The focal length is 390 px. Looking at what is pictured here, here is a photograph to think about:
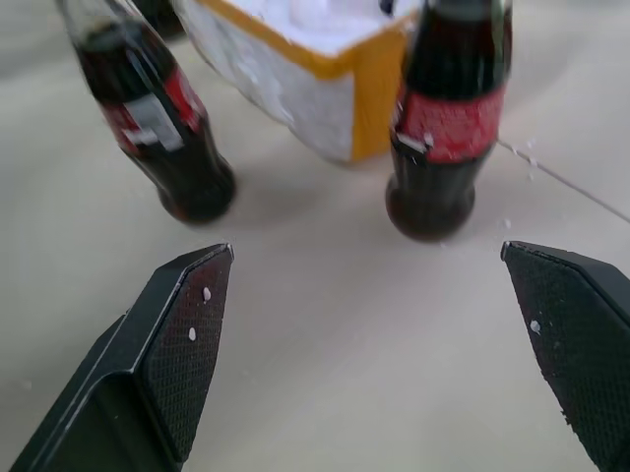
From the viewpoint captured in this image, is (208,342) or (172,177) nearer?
(208,342)

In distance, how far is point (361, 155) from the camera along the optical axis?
29.0 centimetres

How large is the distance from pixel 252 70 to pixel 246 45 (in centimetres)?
2.2

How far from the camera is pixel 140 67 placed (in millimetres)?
195

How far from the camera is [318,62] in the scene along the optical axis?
0.720 feet

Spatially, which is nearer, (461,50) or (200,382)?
(200,382)

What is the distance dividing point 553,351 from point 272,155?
0.894 ft

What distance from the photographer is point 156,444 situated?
0.213 feet

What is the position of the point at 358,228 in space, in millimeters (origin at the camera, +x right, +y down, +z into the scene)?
(35, -5, 277)

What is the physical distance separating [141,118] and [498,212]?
0.237 m

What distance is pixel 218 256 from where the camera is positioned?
0.092m

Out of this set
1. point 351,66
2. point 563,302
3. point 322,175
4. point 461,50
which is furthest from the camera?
point 322,175

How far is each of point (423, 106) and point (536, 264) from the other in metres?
0.116

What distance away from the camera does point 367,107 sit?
0.252 metres

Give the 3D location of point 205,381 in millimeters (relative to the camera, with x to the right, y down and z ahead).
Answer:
(-22, 30, 80)

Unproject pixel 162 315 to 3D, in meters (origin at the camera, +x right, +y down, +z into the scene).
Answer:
(-0.025, 0.014, 0.066)

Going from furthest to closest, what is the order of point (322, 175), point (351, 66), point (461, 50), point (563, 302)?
point (322, 175) > point (351, 66) > point (461, 50) > point (563, 302)

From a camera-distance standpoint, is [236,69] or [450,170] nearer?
[450,170]

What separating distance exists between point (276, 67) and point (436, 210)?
142mm

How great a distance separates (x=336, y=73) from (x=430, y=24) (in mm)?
70

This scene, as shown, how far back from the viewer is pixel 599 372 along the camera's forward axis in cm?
6.6

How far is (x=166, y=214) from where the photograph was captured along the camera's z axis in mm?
302

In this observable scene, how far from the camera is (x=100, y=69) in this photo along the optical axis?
193 millimetres
